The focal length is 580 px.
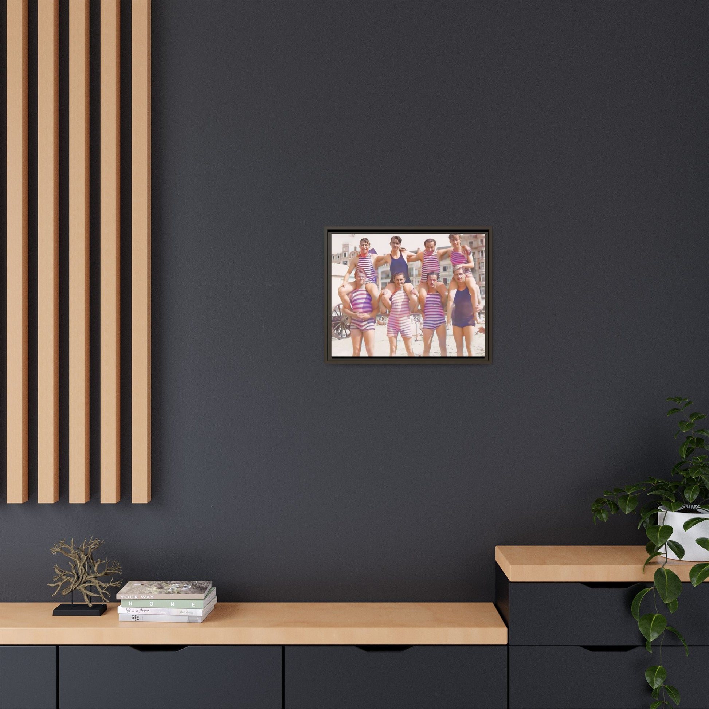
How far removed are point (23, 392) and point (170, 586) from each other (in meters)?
0.86

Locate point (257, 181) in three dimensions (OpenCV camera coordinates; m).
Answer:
(-0.36, -0.64, 2.12)

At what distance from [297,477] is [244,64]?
153 centimetres

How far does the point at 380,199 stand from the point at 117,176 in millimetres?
952

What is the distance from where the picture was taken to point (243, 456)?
2115mm

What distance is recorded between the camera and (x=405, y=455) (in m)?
2.11

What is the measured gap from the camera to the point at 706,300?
2129 millimetres

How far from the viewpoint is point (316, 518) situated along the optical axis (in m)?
2.11

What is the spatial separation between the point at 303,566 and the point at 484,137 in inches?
67.4

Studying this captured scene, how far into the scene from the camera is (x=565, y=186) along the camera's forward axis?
212cm

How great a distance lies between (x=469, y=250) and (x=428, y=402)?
1.89 feet

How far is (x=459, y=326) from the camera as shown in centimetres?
210

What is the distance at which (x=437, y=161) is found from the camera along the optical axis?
2.12 metres

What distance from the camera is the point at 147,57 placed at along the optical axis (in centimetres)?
207

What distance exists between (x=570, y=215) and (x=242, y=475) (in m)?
1.54

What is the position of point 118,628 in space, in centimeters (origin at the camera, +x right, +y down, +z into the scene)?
(-75, 88, 184)

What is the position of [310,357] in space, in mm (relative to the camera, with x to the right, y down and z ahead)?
(-160, 11, 2117)

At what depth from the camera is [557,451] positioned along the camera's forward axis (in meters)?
2.11
